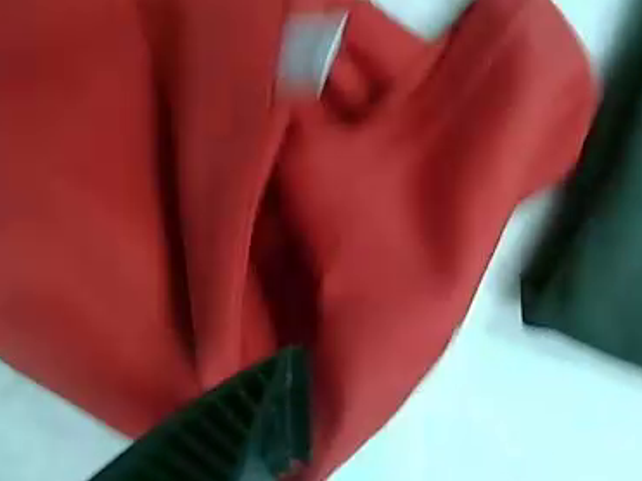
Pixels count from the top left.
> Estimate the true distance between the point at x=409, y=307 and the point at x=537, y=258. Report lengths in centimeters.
Approximately 4.8 centimetres
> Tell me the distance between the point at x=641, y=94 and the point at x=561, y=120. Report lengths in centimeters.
Approximately 2.5 centimetres
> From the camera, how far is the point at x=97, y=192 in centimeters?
Approximately 24.3 centimetres
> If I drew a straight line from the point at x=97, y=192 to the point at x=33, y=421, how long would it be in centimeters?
Approximately 7.7 centimetres
